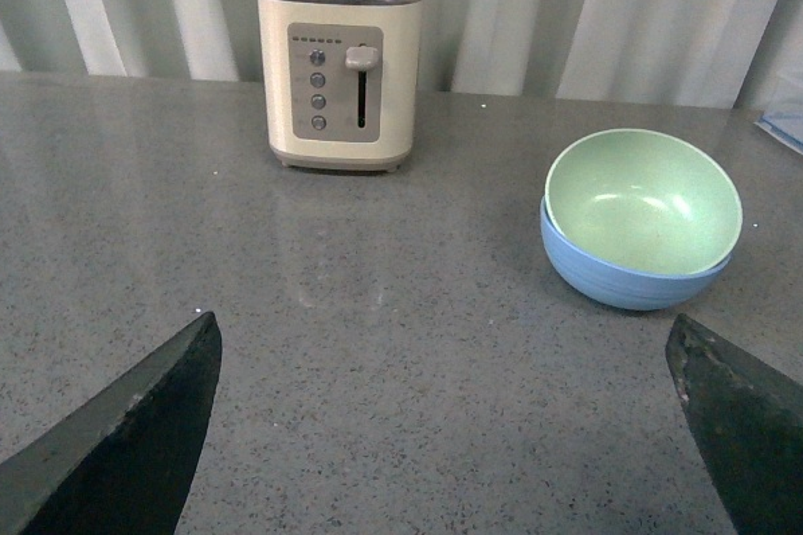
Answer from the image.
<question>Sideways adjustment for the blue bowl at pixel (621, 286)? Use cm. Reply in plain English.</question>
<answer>The off-center distance of the blue bowl at pixel (621, 286) from the gripper centerline is 14.4 cm right.</answer>
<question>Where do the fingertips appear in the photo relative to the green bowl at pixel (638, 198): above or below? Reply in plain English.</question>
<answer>In the photo, the fingertips are below the green bowl at pixel (638, 198).</answer>
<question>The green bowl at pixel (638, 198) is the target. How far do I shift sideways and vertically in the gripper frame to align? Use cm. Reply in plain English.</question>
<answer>Aligning the claw with the green bowl at pixel (638, 198) in the gripper frame takes 19.9 cm right and 13.6 cm down.</answer>
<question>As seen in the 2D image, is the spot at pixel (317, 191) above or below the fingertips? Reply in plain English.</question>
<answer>In the 2D image, the spot at pixel (317, 191) is above the fingertips.</answer>
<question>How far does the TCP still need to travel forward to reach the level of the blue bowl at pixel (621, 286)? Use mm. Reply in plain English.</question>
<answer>The remaining forward travel before the fingers are even with the blue bowl at pixel (621, 286) is 205 mm.</answer>
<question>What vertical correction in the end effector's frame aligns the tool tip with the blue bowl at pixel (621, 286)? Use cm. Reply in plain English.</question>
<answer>For the arm to point straight at the blue bowl at pixel (621, 286), its up/down shift in gripper coordinates is 14.4 cm down.</answer>
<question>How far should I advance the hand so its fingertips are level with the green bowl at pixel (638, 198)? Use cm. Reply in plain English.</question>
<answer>Only counting the approach direction, the green bowl at pixel (638, 198) is forward of the fingertip plane by 31.5 cm.</answer>
